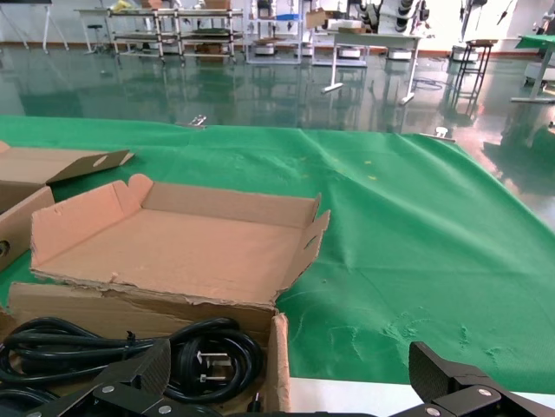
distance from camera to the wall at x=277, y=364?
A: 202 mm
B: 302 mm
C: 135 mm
A
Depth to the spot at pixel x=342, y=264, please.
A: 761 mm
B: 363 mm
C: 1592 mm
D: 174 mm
B
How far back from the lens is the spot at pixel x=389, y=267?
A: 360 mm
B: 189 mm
A
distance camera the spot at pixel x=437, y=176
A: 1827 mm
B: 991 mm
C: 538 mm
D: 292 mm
C
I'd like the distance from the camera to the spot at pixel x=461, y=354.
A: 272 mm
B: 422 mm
A
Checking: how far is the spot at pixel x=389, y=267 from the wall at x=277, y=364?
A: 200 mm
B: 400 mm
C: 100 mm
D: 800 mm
A
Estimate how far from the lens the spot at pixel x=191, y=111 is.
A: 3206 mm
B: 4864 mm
A
